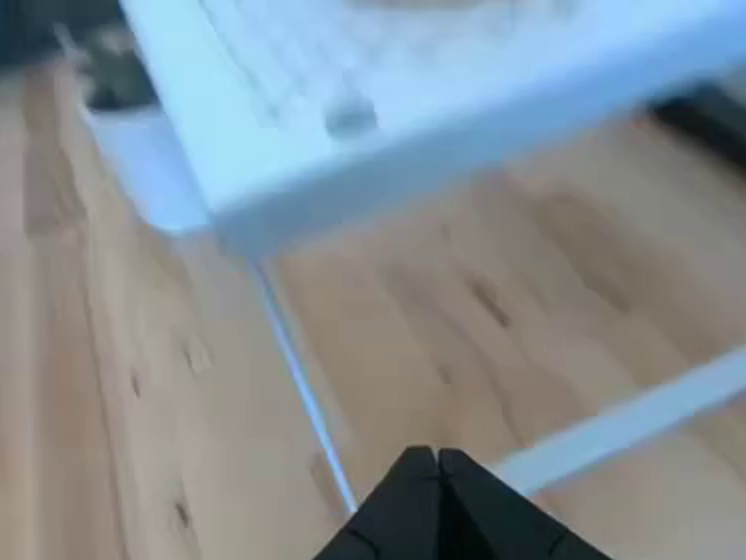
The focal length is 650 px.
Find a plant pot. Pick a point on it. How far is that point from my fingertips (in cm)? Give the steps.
Where the fingertips would meet: pixel (437, 474), depth ≈ 10.9 cm
Plant pot: pixel (137, 139), depth ≈ 31.9 cm
Forward = object depth − fingertip depth = 31.9 − 10.9 = 21.0 cm
Right of the fingertips ≈ -12.7 cm
Down from the fingertips ≈ -12.9 cm
Distance = √(forward² + right² + down²) = √(21.0² + (-12.7)² + (-12.9)²) = 27.7 cm
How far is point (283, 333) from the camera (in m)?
0.292
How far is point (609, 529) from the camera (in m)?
0.218
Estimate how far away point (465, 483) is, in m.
0.089
